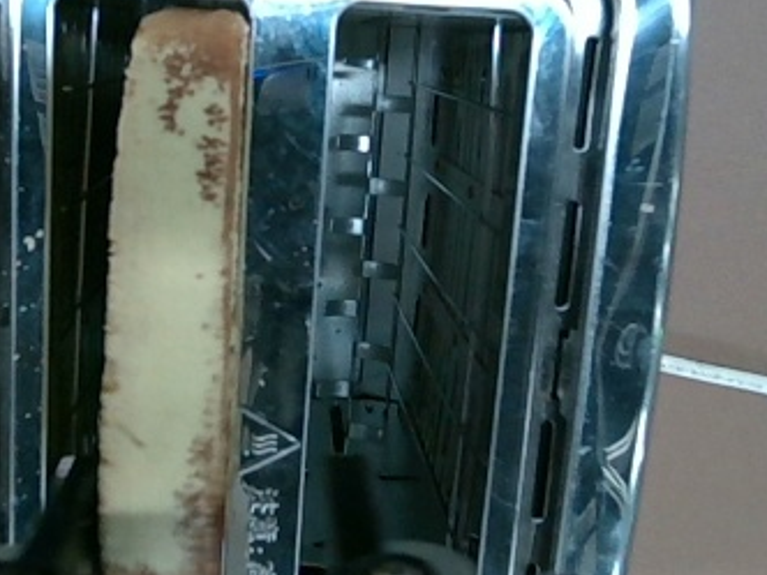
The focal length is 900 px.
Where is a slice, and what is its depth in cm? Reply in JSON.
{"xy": [172, 345], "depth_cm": 13.8}
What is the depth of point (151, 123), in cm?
13.7
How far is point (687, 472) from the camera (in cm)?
36.5
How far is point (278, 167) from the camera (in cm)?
16.5
